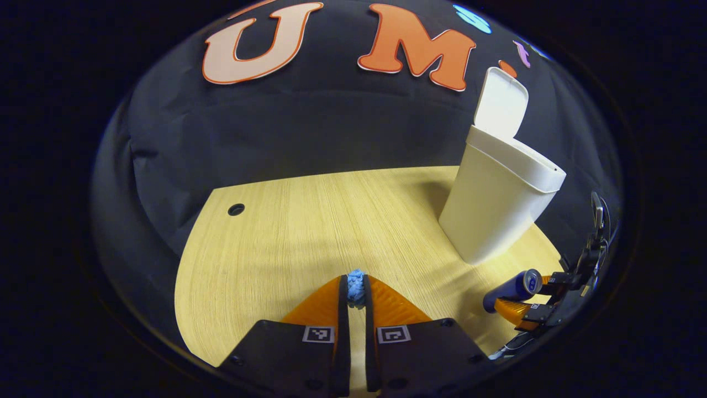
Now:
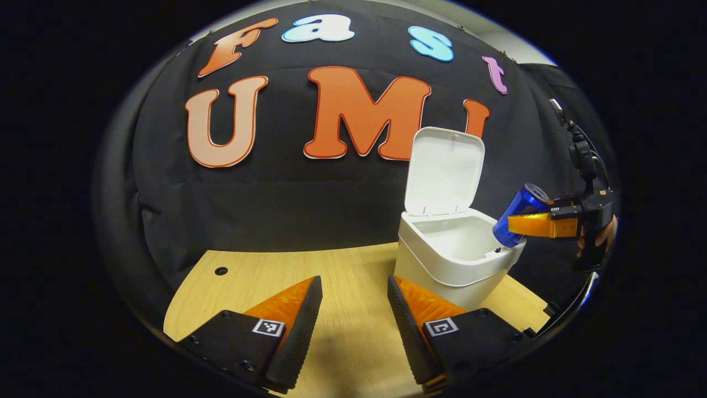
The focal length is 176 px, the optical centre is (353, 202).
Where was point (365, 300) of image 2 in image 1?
[416, 224]
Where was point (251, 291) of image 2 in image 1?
[281, 227]
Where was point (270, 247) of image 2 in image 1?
[295, 173]
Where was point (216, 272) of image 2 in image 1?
[230, 212]
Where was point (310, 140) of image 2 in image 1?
[366, 54]
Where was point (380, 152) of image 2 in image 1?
[431, 77]
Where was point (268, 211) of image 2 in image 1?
[301, 126]
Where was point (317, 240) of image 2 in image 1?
[353, 161]
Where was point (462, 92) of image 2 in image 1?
[498, 54]
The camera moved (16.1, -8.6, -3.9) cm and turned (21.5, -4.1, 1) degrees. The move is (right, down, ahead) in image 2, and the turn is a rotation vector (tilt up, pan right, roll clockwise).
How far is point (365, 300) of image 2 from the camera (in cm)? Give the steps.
Same point in image 1: (416, 224)
Lens distortion: too large to triangulate
Depth ≈ 40.9 cm
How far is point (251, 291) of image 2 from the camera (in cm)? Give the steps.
Same point in image 1: (281, 227)
Lens distortion: too large to triangulate
Depth ≈ 40.0 cm
